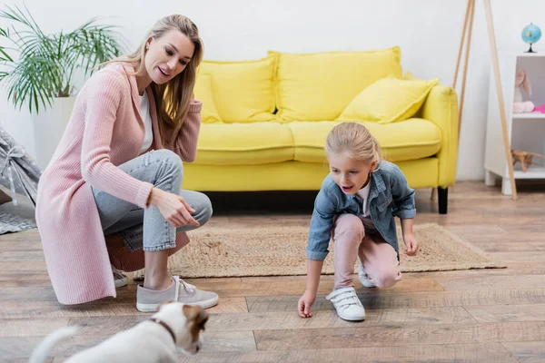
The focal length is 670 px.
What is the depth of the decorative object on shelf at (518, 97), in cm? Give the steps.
Opposite edges: (522, 69), (522, 113)
True size ≈ 24.3 cm
Apparent size = 113 − 69 = 44 px
Distance from the camera = focal length × true size / apparent size = 670 × 24.3 / 44 = 370.0 cm
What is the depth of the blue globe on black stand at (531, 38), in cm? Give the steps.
Opposite edges: (531, 22), (531, 52)
True size ≈ 16.4 cm
Apparent size = 52 − 22 = 30 px
Distance from the camera = focal length × true size / apparent size = 670 × 16.4 / 30 = 366.3 cm
